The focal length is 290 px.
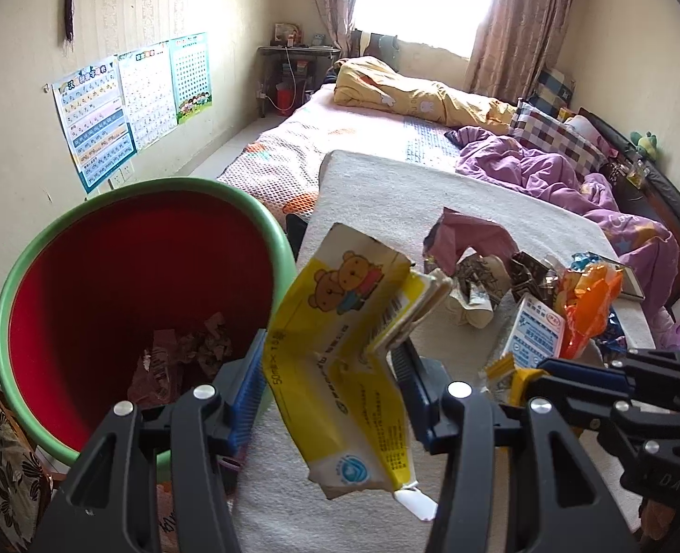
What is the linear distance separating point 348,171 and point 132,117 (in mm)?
1446

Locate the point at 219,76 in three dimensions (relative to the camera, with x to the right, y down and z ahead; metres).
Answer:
(-0.878, -1.454, 1.595)

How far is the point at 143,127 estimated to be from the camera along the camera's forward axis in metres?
1.14

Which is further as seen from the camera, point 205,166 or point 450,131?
point 205,166

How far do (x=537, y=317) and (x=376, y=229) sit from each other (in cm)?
17.8

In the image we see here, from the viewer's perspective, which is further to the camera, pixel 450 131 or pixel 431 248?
pixel 450 131

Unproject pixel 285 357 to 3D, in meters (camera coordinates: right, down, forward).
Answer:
(-0.019, 0.028, 0.096)

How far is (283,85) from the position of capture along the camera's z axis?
88.33 inches

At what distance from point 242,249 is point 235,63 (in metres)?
2.32

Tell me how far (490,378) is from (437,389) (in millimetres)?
61

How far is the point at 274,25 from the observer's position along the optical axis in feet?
6.25

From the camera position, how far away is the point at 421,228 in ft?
1.00

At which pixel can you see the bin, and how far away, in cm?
(139,297), 27.0 cm

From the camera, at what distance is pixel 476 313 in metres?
0.20

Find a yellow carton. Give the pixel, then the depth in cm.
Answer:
(349, 344), 10.0 cm

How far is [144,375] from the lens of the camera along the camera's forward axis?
29.4 centimetres

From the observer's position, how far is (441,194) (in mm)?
355

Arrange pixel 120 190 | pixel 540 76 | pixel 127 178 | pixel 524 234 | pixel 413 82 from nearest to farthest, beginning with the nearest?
pixel 120 190
pixel 524 234
pixel 127 178
pixel 413 82
pixel 540 76

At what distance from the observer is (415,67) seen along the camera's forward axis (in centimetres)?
211.8
